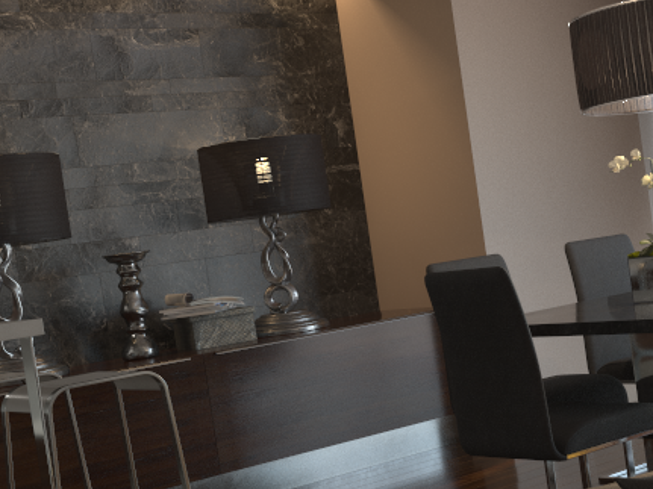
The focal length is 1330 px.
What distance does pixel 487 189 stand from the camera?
6.59m

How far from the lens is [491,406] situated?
381 cm

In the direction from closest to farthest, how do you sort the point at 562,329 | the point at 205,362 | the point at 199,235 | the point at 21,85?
the point at 562,329 < the point at 205,362 < the point at 21,85 < the point at 199,235

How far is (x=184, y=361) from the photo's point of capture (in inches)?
234

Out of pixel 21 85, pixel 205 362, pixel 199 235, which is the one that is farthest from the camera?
pixel 199 235

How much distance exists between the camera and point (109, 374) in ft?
13.2

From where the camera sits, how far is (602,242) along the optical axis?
5.35 metres

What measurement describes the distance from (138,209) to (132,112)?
0.47m

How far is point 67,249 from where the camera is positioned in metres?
6.45

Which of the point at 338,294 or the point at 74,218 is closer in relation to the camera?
the point at 74,218

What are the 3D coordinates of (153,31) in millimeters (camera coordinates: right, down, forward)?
(-817, -1039, 6770)

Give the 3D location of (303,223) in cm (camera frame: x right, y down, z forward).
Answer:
(-11, -11, 714)

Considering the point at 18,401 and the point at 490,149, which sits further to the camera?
the point at 490,149

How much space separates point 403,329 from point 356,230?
3.01 ft

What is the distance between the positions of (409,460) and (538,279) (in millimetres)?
1146

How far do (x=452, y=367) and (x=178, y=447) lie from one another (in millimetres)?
819

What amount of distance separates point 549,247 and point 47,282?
2.43 meters

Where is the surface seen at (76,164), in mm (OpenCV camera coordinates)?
(-1132, -371, 6509)

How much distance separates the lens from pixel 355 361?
21.0 ft

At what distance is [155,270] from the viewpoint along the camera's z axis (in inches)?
263

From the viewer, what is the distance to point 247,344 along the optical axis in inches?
243

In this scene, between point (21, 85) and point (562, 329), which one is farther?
point (21, 85)

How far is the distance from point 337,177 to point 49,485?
3.87 m
